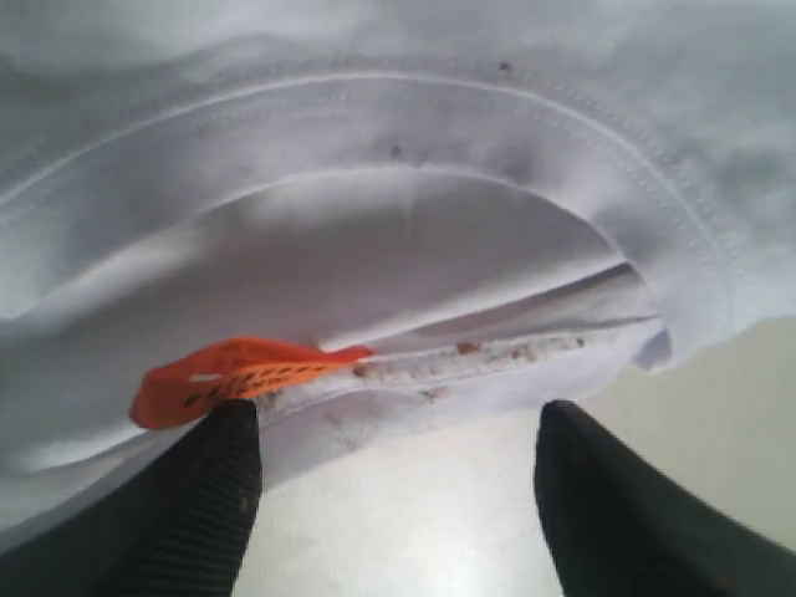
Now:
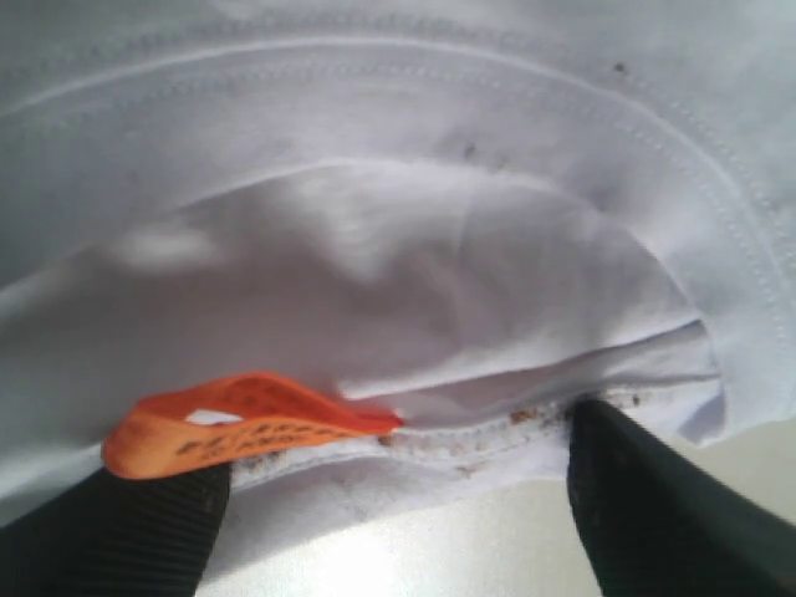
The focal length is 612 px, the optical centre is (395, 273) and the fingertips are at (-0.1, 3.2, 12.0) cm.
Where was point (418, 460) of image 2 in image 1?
[388, 386]
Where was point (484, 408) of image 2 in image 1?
[436, 338]
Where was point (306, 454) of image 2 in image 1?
[298, 395]
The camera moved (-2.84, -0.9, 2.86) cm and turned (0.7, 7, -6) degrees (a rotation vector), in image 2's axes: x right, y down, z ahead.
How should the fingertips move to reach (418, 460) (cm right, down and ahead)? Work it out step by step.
In image 1: (388, 386)
Lens distortion: small
With the camera's turn undone = (388, 386) rotated by (-0.7, -7, 6) degrees = (300, 390)
Disparity in x = 300 - 418 = -118 px
Pixels from centre = 300 - 395 = -95 px
Depth = (focal length × move right - pixels from centre × move ahead) / disparity = (612 × (-2.84) - (-95) × 2.86) / (-118) = (-1738.08 - (-271.7)) / (-118) = -1466.38 / (-118) = 12.4 cm
Right of the camera = (x - centre x) × depth / focal length = (418 - 395) × 12.4 / 612 = 0.5 cm
Down from the camera = (y - centre y) × depth / focal length = (460 - 273) × 12.4 / 612 = 3.8 cm
From the fingertips = (right, down, depth) - fingertips = (0.5, 3.8, 12.4) - (-0.1, 3.2, 12.0) = (0.6, 0.6, 0.4) cm
Between the fingers? yes
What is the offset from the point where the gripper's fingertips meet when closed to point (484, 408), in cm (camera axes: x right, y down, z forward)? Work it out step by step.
In image 1: (436, 338)
Lens distortion: small
With the camera's turn undone = (436, 338) rotated by (-0.7, -7, 6) degrees = (354, 346)
Disparity in x = 354 - 484 = -130 px
Pixels from centre = 354 - 395 = -41 px
Depth = (focal length × move right - pixels from centre × move ahead) / disparity = (612 × (-2.84) - (-41) × 2.86) / (-130) = (-1738.08 - (-117.26)) / (-130) = -1620.82 / (-130) = 12.5 cm
Right of the camera = (x - centre x) × depth / focal length = (484 - 395) × 12.5 / 612 = 1.8 cm
Down from the camera = (y - centre y) × depth / focal length = (408 - 273) × 12.5 / 612 = 2.8 cm
From the fingertips = (right, down, depth) - fingertips = (1.8, 2.8, 12.5) - (-0.1, 3.2, 12.0) = (1.9, -0.4, 0.5) cm
Between the fingers? maybe
